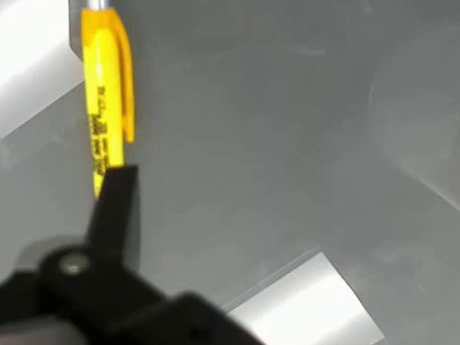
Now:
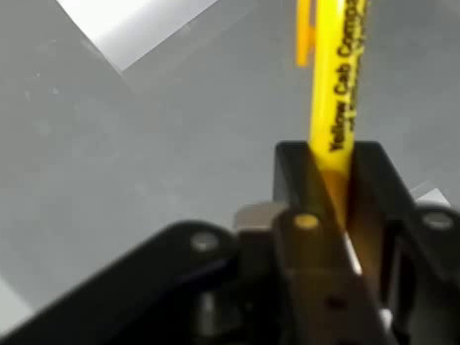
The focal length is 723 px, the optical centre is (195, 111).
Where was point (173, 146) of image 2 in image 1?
out of view
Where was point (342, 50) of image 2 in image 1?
moved
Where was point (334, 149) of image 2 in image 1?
moved
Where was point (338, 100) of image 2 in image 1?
moved
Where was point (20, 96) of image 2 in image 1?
out of view
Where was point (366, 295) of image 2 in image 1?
on the gripper
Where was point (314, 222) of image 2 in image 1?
on the gripper
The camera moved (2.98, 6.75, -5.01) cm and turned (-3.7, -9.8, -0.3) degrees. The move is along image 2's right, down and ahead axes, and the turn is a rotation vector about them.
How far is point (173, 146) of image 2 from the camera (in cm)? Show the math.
In image 1: out of view, so can't triangulate
Estimated depth ≈ 33.6 cm
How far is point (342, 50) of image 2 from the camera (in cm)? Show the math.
In image 1: it moved, so can't triangulate
Estimated depth ≈ 14.5 cm
